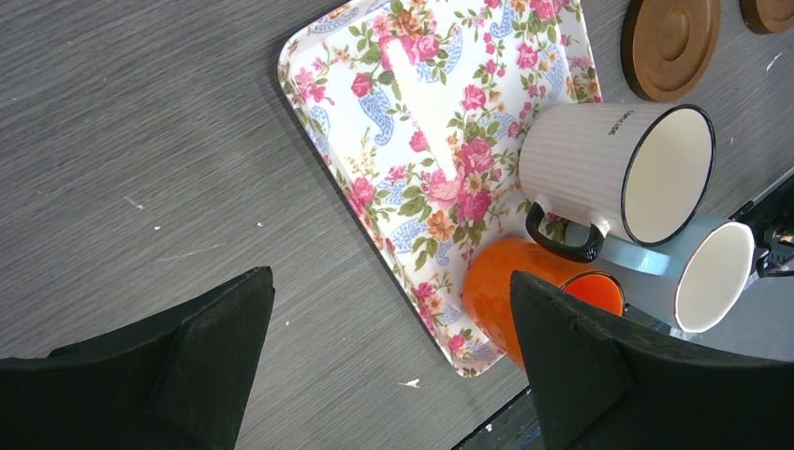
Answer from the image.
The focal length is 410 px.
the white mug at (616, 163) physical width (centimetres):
8
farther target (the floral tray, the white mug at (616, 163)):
floral tray
